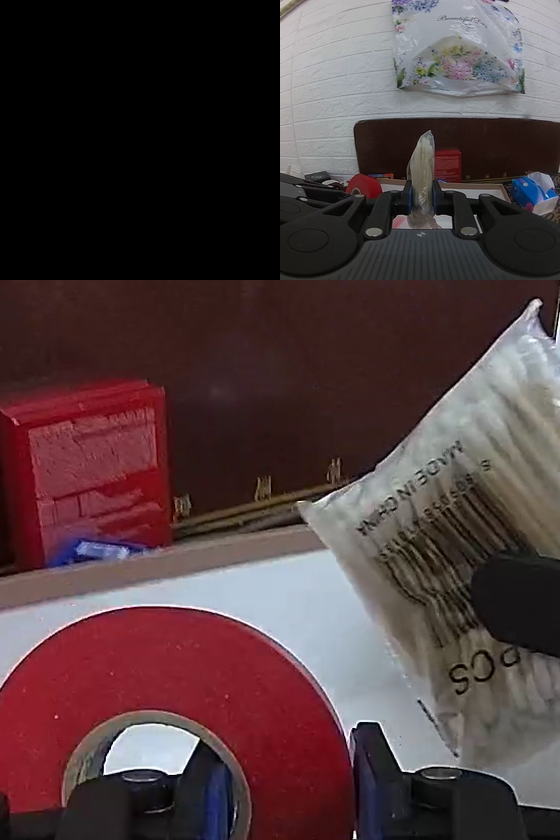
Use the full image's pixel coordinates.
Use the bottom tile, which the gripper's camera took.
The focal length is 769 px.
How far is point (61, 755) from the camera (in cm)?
10.9
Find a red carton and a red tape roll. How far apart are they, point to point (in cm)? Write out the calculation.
Red carton: pixel (84, 467), depth ≈ 39.8 cm
Red tape roll: pixel (160, 690), depth ≈ 11.0 cm
Offset in the image plane ≈ 11.9 cm
Depth offset = 39.8 − 11.0 = 28.8 cm
Straight-line distance = √(offset in the image plane² + depth offset²) = √(11.9² + 28.8²) = 31.2 cm
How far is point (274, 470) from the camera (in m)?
0.537
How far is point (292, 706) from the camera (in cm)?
11.4
